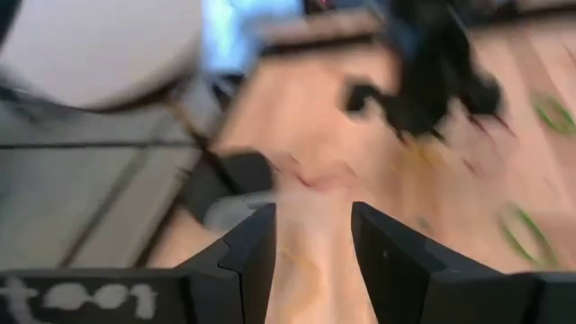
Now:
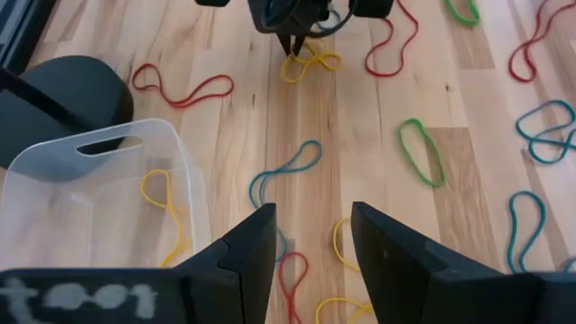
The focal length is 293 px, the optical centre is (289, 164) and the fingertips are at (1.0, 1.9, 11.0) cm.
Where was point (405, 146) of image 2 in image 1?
[511, 233]
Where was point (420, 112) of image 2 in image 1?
[523, 201]
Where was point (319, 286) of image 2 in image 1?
out of view
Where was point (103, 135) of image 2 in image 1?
[250, 197]
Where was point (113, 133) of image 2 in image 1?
[257, 197]
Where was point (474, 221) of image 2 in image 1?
out of view
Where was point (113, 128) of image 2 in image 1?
[257, 193]
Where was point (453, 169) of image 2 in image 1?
[562, 252]
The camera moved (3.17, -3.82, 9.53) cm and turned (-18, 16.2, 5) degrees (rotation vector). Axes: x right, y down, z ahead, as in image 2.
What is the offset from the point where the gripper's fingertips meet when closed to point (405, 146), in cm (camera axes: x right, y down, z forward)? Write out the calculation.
In image 1: (511, 233)
Lens distortion: small, but the shift is too small to rely on once the turn is undone
Depth ≈ 29.5 cm
Right of the camera = (x − centre x) × depth / focal length = (405 − 289) × 29.5 / 293 = 11.7 cm
Down from the camera = (y − centre y) × depth / focal length = (146 − 164) × 29.5 / 293 = -1.8 cm
From the fingertips = (right, down, depth) − fingertips = (11.7, -1.8, 29.5) − (1.0, 1.9, 11.0) = (10.7, -3.7, 18.5) cm
Would the fingertips close on that exact spot? no
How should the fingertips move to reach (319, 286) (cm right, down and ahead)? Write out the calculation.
In image 1: out of view, so can't triangulate
Depth ≈ 25.3 cm
Right of the camera = (x − centre x) × depth / focal length = (319 − 289) × 25.3 / 293 = 2.6 cm
Down from the camera = (y − centre y) × depth / focal length = (286 − 164) × 25.3 / 293 = 10.5 cm
From the fingertips = (right, down, depth) − fingertips = (2.6, 10.5, 25.3) − (1.0, 1.9, 11.0) = (1.6, 8.6, 14.3) cm
Would the fingertips close on that exact spot? no
